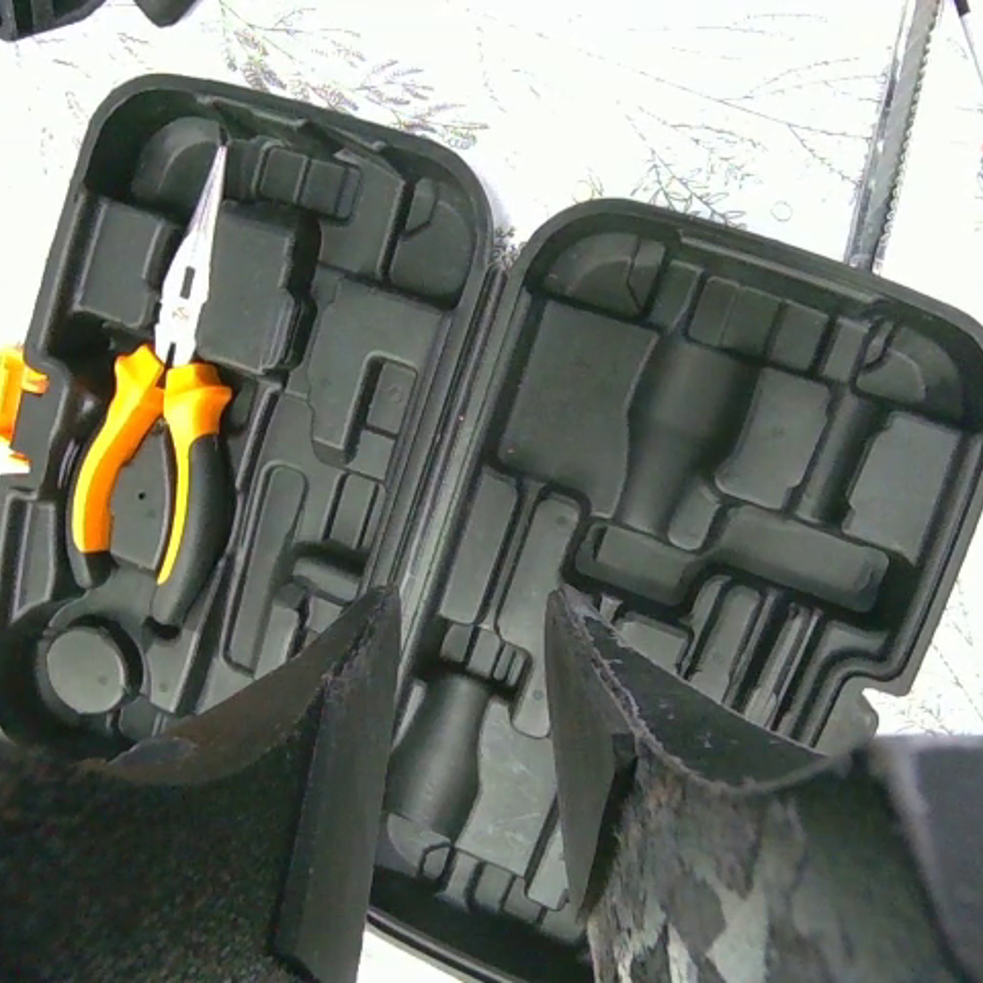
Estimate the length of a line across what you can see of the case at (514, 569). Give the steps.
Physical span ≈ 31.9 cm
Edges: (1, 384), (860, 694)
Span in pixels = √((860 - 1)² + (694 - 384)²) = 913 px
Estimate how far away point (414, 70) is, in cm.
26.4
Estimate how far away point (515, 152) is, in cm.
26.0
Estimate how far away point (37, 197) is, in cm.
30.1
